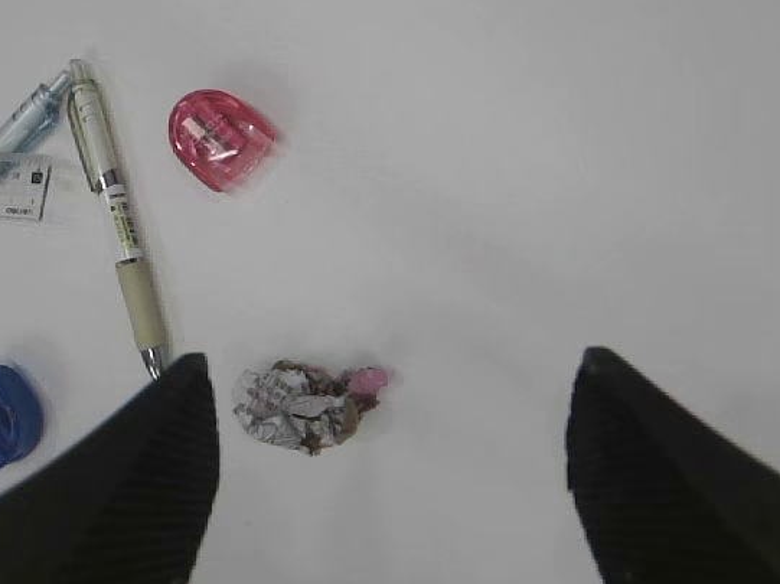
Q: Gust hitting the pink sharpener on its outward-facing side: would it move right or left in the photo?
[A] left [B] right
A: B
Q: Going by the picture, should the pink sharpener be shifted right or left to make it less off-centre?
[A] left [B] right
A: B
